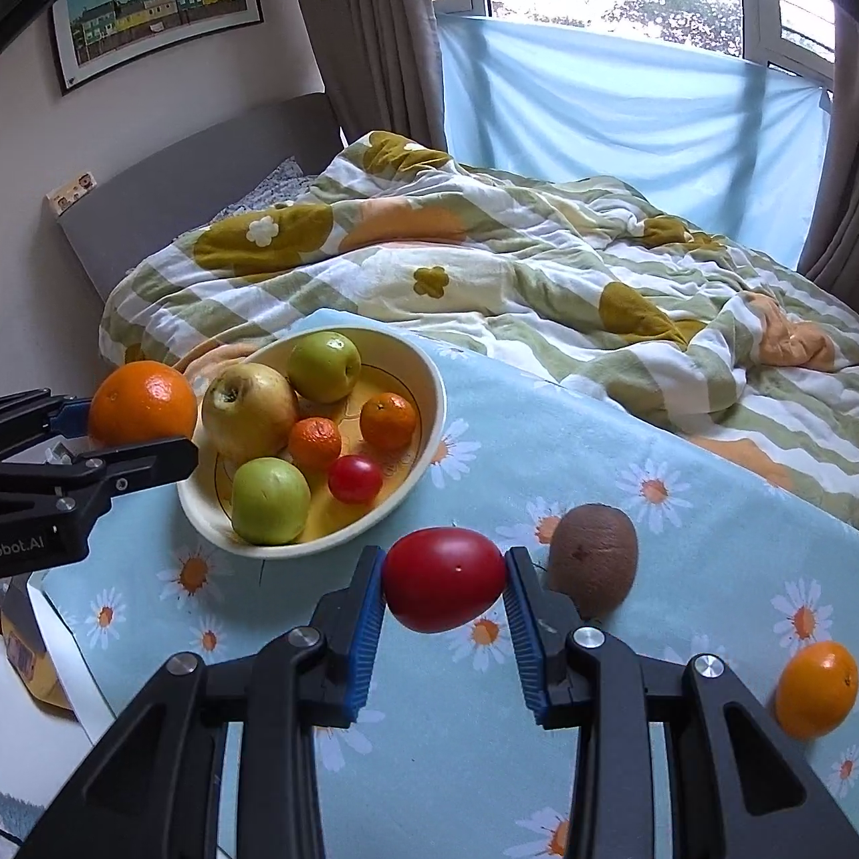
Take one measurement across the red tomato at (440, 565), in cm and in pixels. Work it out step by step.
Actual size ≈ 2.9 cm
Edges: (430, 528), (457, 626)
Size in pixels = √((457 − 430)² + (626 − 528)²) = 102 px
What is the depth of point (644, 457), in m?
0.260
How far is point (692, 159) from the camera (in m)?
0.850
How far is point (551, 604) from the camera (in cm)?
9.2
